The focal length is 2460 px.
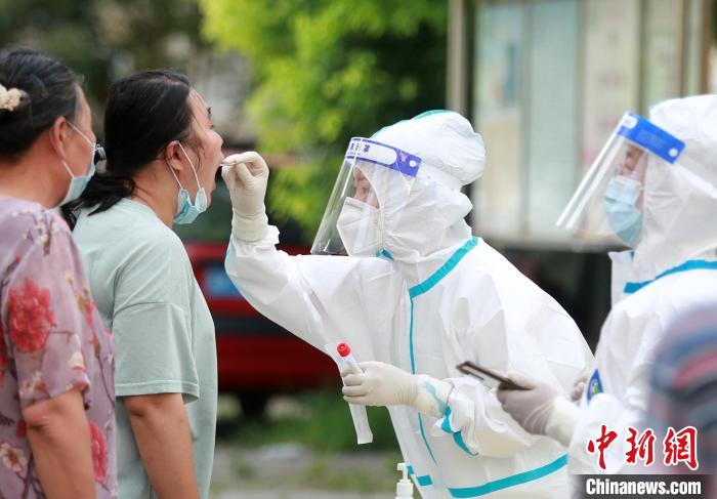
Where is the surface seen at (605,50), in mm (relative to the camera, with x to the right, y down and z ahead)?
(1429, -1148, 14242)

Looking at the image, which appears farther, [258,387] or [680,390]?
[258,387]

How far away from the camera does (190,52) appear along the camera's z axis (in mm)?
28891

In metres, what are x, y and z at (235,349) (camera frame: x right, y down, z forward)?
(-0.75, 0.61, 14.89)

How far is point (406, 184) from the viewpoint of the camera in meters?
6.32

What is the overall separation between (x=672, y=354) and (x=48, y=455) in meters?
1.12

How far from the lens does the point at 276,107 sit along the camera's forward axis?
51.0 ft

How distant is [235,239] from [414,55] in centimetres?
876

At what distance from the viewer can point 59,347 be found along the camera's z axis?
430 centimetres

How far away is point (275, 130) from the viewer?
15562mm

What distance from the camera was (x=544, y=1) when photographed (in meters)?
14.8

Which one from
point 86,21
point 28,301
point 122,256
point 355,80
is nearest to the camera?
point 28,301

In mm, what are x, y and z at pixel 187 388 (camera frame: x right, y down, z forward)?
(-362, 296, 5230)

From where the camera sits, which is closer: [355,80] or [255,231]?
[255,231]

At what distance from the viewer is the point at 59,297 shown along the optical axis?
4312mm

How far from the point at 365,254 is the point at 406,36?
8522mm

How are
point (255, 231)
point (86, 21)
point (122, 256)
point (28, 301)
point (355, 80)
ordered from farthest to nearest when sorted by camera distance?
point (86, 21)
point (355, 80)
point (255, 231)
point (122, 256)
point (28, 301)

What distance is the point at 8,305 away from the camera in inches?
168

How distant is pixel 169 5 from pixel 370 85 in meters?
13.9

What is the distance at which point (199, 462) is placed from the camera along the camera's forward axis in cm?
555

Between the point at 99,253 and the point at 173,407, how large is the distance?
37cm

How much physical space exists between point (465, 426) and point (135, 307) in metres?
0.98

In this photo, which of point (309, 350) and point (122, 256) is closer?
point (122, 256)
